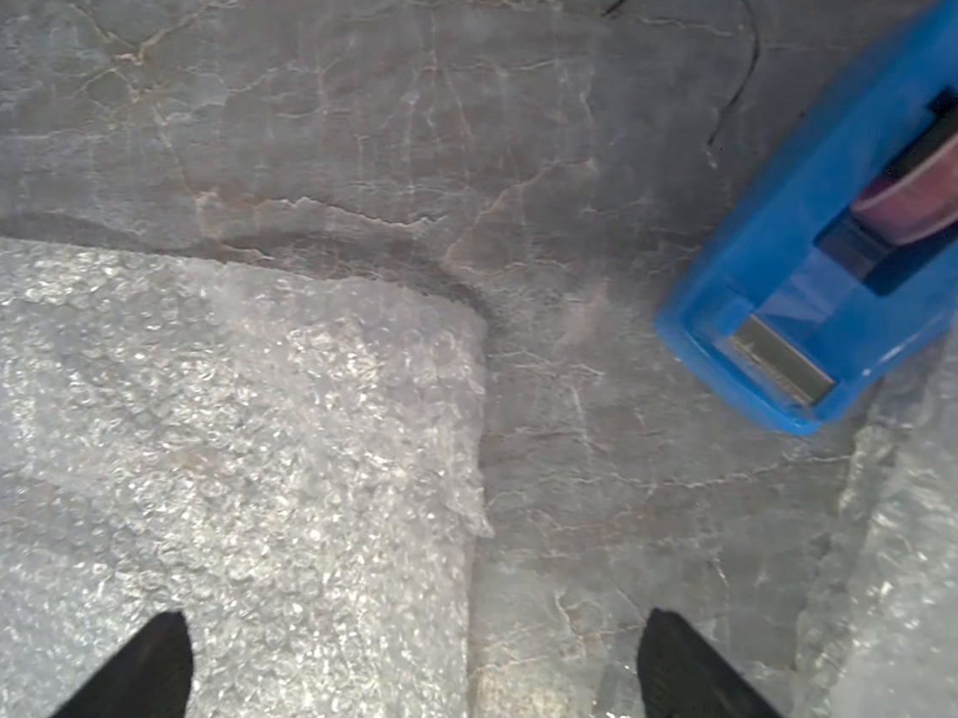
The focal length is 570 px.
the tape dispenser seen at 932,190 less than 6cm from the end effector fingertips nope
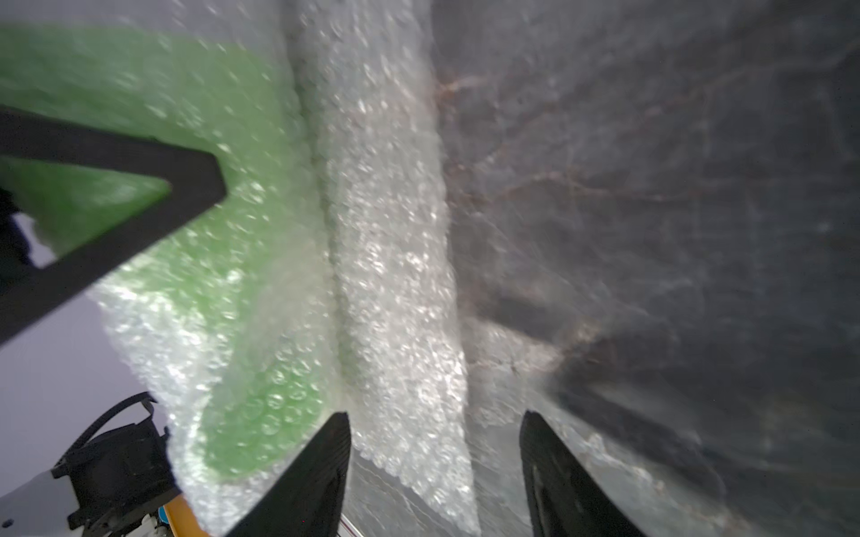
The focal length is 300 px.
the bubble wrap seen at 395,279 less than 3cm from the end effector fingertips nope
